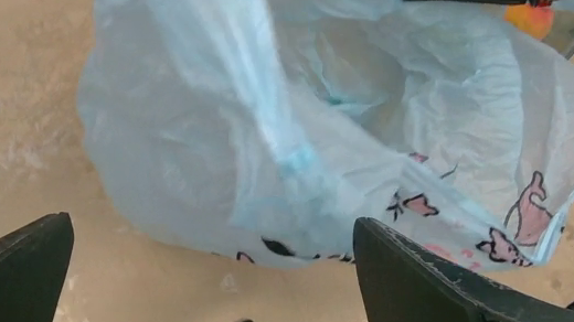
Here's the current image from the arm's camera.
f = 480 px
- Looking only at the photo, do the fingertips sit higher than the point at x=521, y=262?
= yes
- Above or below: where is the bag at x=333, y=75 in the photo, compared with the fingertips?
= above
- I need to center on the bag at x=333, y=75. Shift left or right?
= right
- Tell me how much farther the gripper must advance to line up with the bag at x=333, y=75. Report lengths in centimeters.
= 25.4
